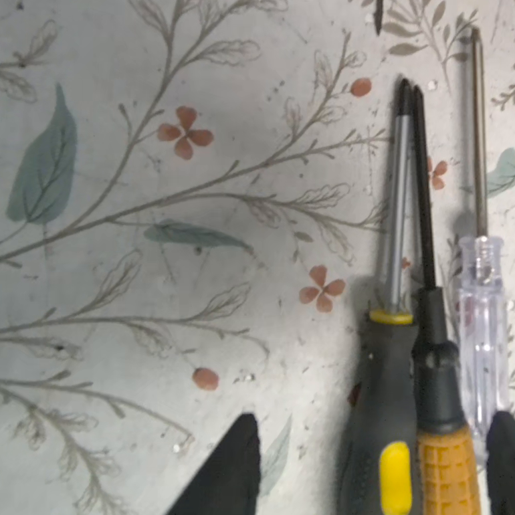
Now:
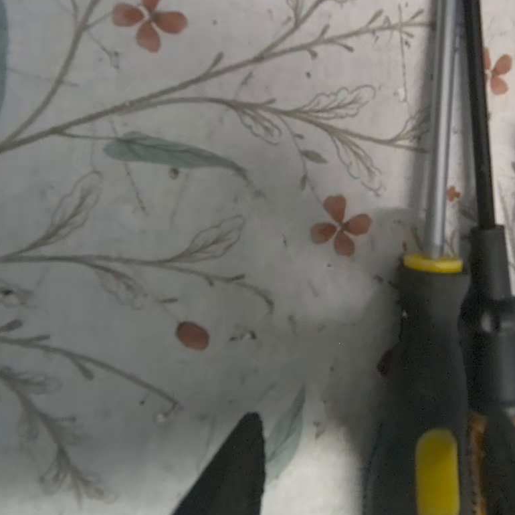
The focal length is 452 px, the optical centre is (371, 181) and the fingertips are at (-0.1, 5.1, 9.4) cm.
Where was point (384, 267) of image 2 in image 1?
[353, 320]
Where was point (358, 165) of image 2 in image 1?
[336, 243]
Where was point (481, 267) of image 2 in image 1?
[426, 319]
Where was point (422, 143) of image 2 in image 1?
[383, 225]
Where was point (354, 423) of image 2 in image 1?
[329, 445]
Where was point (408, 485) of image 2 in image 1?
[374, 487]
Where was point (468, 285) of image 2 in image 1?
[417, 332]
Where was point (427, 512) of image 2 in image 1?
[388, 506]
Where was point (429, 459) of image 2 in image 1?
[389, 466]
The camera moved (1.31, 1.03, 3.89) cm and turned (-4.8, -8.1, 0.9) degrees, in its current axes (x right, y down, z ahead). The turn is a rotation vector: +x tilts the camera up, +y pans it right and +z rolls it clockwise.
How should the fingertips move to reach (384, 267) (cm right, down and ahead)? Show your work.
In image 1: (353, 320)
Lens distortion: small
Without the rotation = (353, 320) rotated by (4.8, 8.1, -0.9) degrees = (419, 280)
Disparity in x = 419 - 384 = 35 px
Pixels from centre = 419 - 371 = 48 px
Depth = (focal length × move right - pixels from centre × move ahead) / disparity = (452 × 1.31 - 48 × 3.89) / 35 = (592.12 - 186.72) / 35 = 405.4 / 35 = 11.6 cm
Right of the camera ≈ 0.3 cm
Down from the camera ≈ 2.0 cm
Offset = (right, down, depth) - fingertips = (0.3, 2.0, 11.6) - (-0.1, 5.1, 9.4) = (0.4, -3.1, 2.2) cm
Between the fingers? no
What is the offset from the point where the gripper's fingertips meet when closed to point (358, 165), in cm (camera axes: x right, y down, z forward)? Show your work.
In image 1: (336, 243)
Lens distortion: small
Without the rotation = (336, 243) rotated by (4.8, 8.1, -0.9) degrees = (401, 205)
Disparity in x = 401 - 358 = 43 px
Pixels from centre = 401 - 371 = 30 px
Depth = (focal length × move right - pixels from centre × move ahead) / disparity = (452 × 1.31 - 30 × 3.89) / 43 = (592.12 - 116.7) / 43 = 475.42 / 43 = 11.1 cm
Right of the camera = (x - centre x) × depth / focal length = (358 - 371) × 11.1 / 452 = -0.3 cm
Down from the camera = (y - centre y) × depth / focal length = (165 - 181) × 11.1 / 452 = -0.4 cm
Offset = (right, down, depth) - fingertips = (-0.3, -0.4, 11.1) - (-0.1, 5.1, 9.4) = (-0.2, -5.5, 1.7) cm
Between the fingers? no
